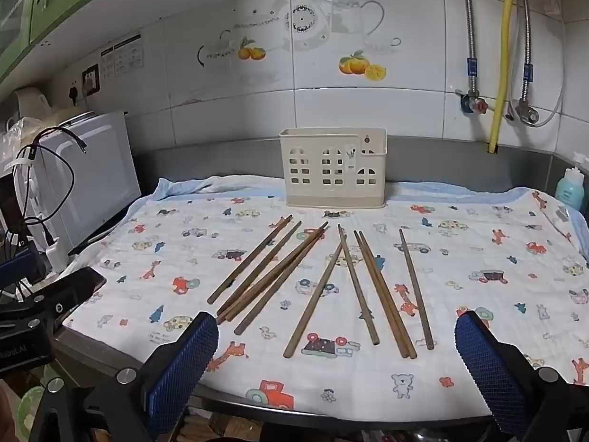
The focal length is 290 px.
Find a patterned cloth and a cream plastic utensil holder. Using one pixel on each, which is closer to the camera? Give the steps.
Patterned cloth: at (504, 257), depth ~ 39.5 cm
Cream plastic utensil holder: at (333, 167), depth ~ 51.9 cm
Comparison: 39.5 < 51.9
Closer: patterned cloth
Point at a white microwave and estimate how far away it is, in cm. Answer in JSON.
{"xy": [106, 187], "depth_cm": 52.4}
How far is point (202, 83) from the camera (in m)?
0.58
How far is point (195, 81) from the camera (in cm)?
57.8
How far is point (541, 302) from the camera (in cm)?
30.6
